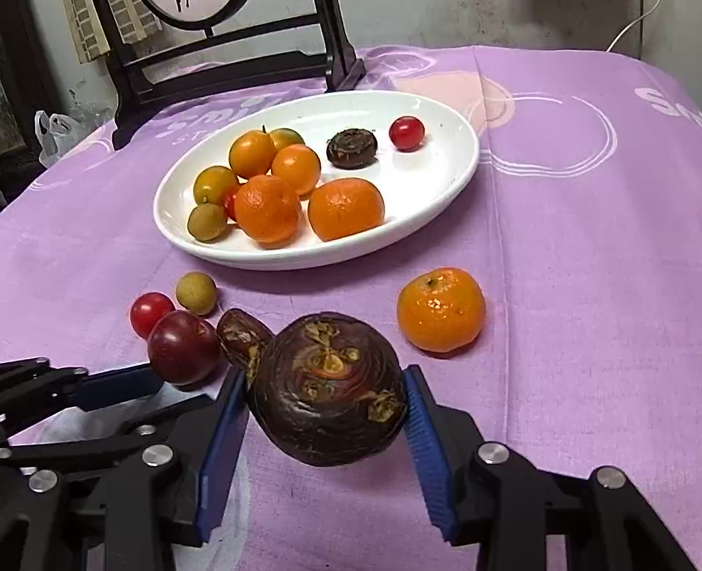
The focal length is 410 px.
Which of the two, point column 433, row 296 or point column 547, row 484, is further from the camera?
point column 433, row 296
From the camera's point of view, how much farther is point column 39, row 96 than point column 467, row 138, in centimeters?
82.7 centimeters
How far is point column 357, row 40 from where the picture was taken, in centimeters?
96.0 centimeters
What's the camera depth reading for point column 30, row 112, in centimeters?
109.3 centimeters
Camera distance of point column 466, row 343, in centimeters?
18.7 centimeters
